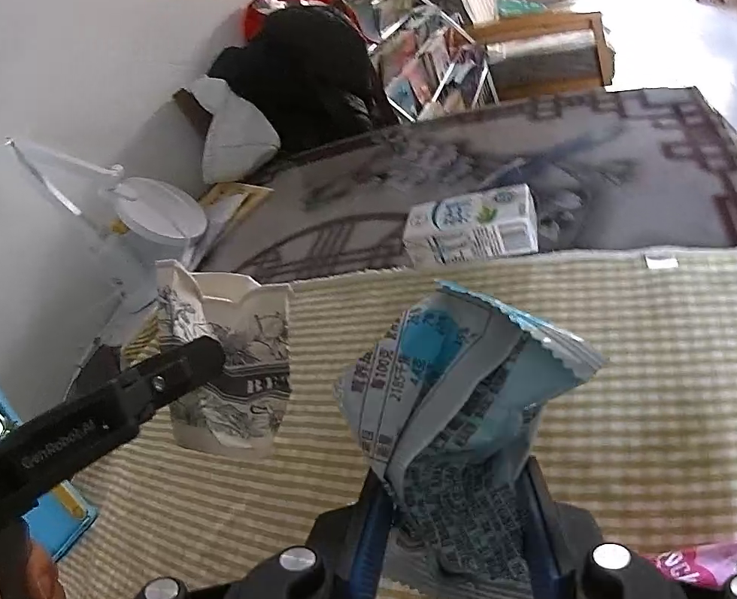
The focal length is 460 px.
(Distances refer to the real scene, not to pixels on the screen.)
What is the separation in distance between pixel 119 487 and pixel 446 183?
48.2 centimetres

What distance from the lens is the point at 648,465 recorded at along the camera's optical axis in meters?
0.210

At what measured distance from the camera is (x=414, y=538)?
0.331 ft

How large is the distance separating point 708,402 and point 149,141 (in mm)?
925

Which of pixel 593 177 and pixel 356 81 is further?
pixel 356 81

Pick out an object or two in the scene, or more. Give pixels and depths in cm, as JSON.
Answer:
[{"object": "cloth", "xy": [684, 372], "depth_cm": 23.6}, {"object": "cup", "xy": [233, 372], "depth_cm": 19.6}, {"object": "pink wrapper", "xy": [722, 564], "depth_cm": 13.3}]

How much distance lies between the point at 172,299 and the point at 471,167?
0.402m

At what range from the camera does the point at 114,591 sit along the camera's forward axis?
0.314m

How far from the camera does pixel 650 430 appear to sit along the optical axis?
22.3 cm

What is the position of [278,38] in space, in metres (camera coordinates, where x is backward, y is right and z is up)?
(-0.815, -0.200, 0.521)

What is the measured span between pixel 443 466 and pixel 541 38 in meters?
2.114

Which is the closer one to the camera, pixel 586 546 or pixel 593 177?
pixel 586 546

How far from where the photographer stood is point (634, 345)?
266 millimetres

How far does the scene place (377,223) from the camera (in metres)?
0.505

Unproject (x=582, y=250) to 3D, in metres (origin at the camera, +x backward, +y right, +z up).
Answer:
(-0.342, 0.169, 0.042)

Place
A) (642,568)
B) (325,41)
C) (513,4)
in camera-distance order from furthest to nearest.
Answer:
(513,4), (325,41), (642,568)

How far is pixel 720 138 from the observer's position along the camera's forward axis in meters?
0.374

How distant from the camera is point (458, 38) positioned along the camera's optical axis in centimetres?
157.5
